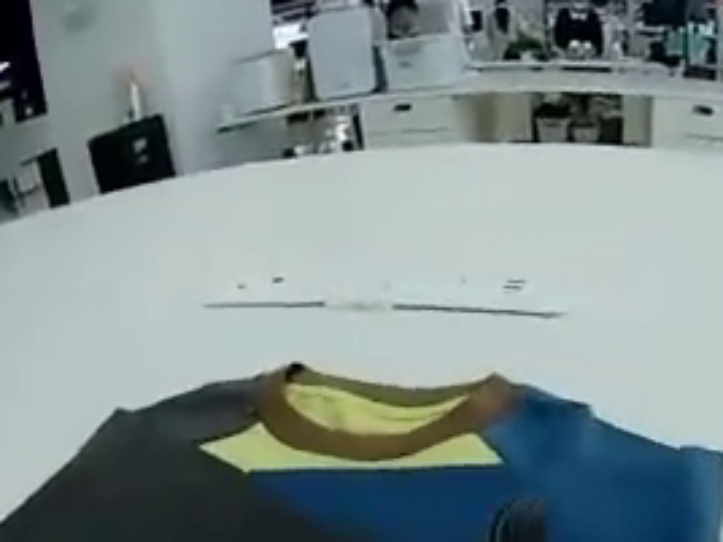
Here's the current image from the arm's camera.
1. Give the depth of the surface at (700, 316) relative to the camera. I need it in mm.
328
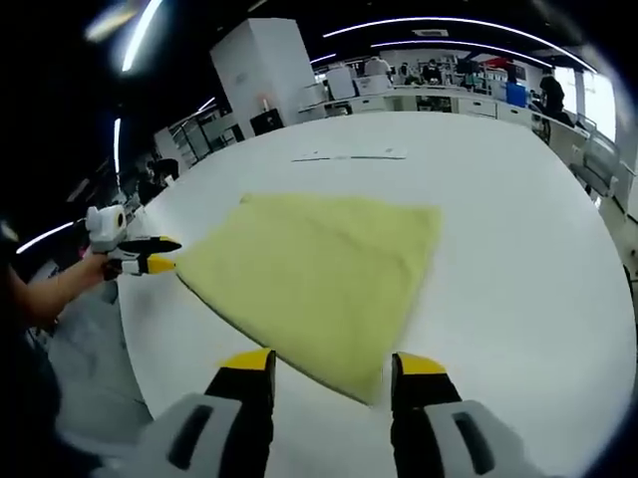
2. Give the depth of the thin strip at (352, 156) relative to the camera. I need it in mm.
430
